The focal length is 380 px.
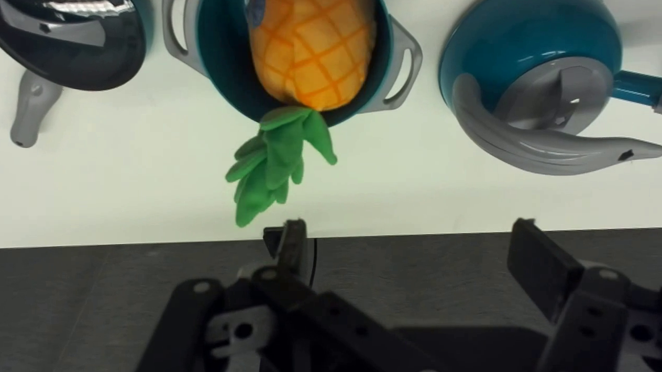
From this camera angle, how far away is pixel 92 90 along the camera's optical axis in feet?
0.992

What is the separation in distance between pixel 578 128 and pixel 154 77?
1.063ft

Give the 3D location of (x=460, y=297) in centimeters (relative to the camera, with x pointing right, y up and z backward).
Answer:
(32.6, -28.2, -96.9)

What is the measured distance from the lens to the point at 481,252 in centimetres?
104.3

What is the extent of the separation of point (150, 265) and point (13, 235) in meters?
0.610

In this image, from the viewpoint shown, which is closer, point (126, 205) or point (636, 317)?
point (636, 317)

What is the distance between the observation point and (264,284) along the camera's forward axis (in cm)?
11.1

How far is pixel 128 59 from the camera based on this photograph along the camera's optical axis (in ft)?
0.924

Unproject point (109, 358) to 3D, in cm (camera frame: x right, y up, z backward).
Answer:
(-52.7, -41.1, -91.7)

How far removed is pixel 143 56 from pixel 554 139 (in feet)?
0.917

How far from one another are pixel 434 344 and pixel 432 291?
3.131 feet

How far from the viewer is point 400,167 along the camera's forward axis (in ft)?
1.286

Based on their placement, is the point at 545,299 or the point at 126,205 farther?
the point at 126,205

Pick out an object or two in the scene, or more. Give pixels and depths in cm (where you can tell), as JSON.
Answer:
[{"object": "blue pot", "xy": [225, 66], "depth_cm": 25.4}, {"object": "pineapple", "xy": [312, 56]}]

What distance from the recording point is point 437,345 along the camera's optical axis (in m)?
0.089

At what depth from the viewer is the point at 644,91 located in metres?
0.260

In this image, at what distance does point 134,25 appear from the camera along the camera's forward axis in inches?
10.40

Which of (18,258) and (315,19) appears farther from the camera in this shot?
(18,258)
